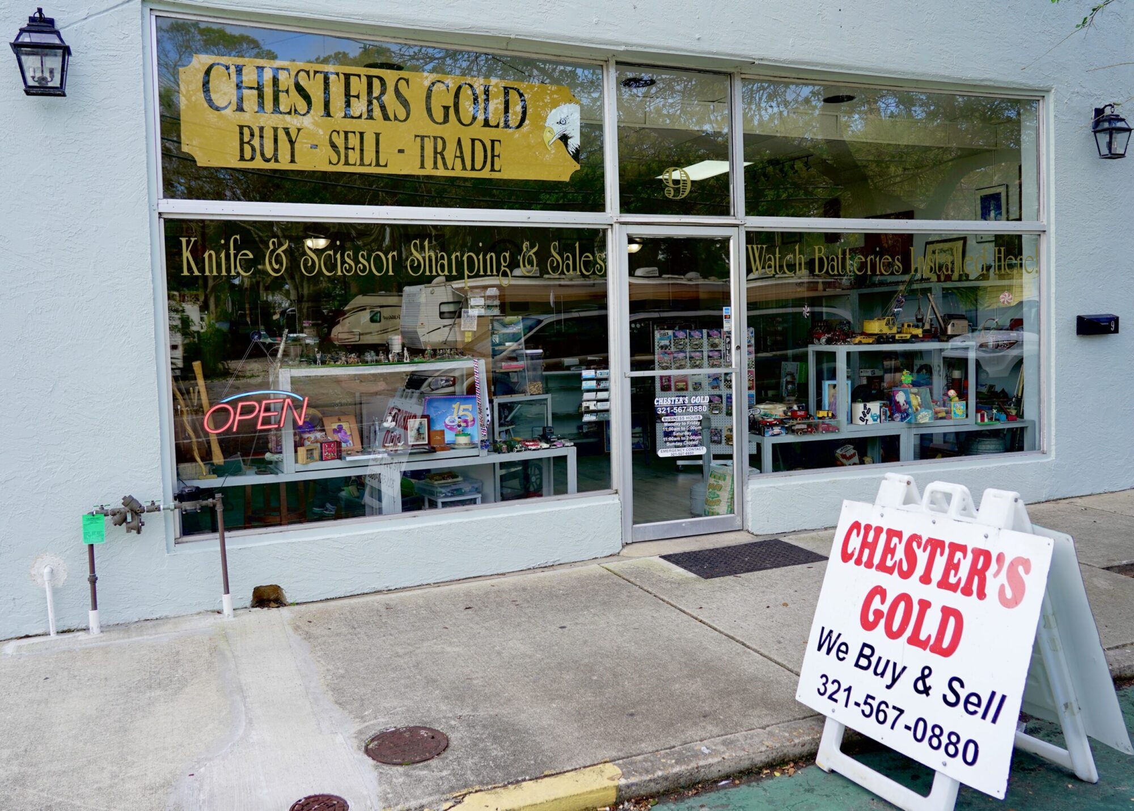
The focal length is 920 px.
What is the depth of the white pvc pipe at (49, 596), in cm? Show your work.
Edges: (48, 564), (51, 636)
Physical size ≈ 39.2 cm
Apparent size = √((51 − 48)² + (636 − 564)²) = 72 px
Depth = focal length × physical size / apparent size = 920 × 39.2 / 72 = 500.9 cm
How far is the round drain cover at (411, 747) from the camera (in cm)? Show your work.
Edges: (365, 751), (448, 740)
Physical size ≈ 34.1 cm
Apparent size = √((448 − 365)² + (751 − 740)²) = 84 px
Depth = focal length × physical size / apparent size = 920 × 34.1 / 84 = 373.5 cm
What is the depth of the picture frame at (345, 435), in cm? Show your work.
Edges: (323, 417), (360, 451)
Physical size ≈ 33.3 cm
Apparent size = √((360 − 323)² + (451 − 417)²) = 50 px
Depth = focal length × physical size / apparent size = 920 × 33.3 / 50 = 612.7 cm
